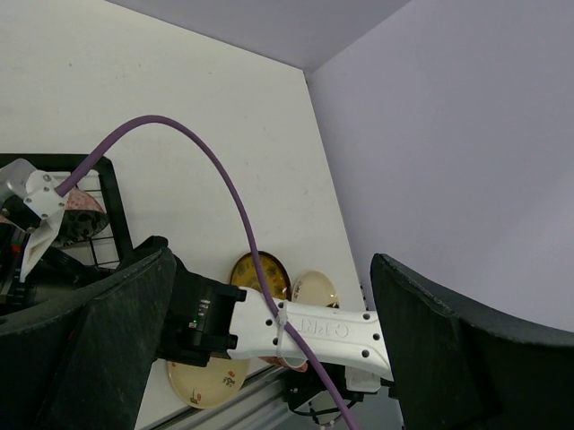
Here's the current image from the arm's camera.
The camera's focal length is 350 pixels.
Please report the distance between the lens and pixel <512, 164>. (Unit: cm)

70

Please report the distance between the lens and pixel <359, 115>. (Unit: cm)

94

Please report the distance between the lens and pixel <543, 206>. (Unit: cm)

67

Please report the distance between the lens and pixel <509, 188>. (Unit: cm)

71

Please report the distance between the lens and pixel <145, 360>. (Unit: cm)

12

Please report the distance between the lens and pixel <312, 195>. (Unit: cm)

88

